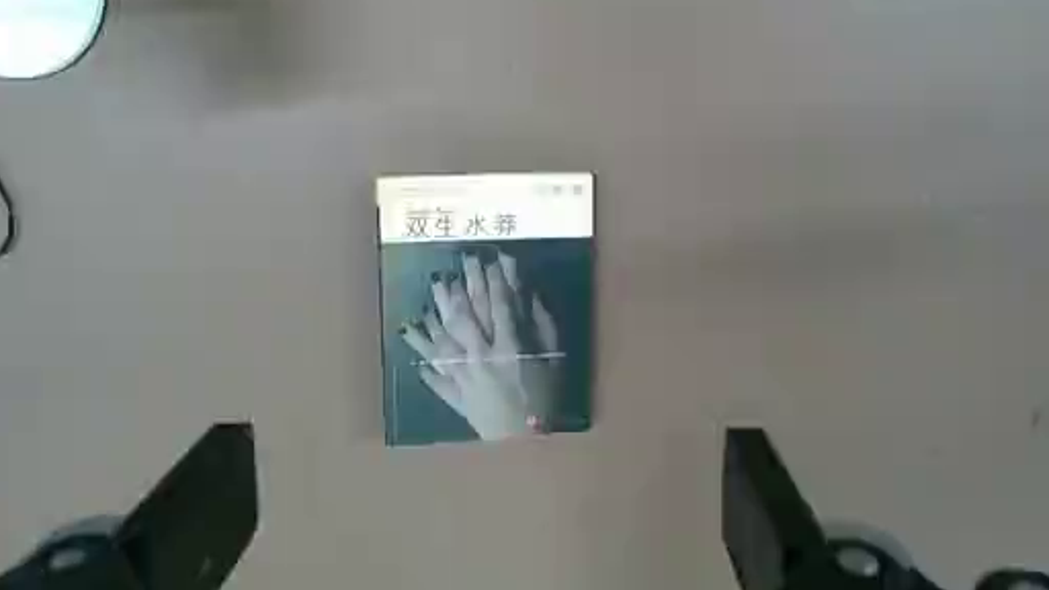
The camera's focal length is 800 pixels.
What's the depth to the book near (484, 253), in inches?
24.2

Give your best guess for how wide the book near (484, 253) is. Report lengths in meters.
0.164

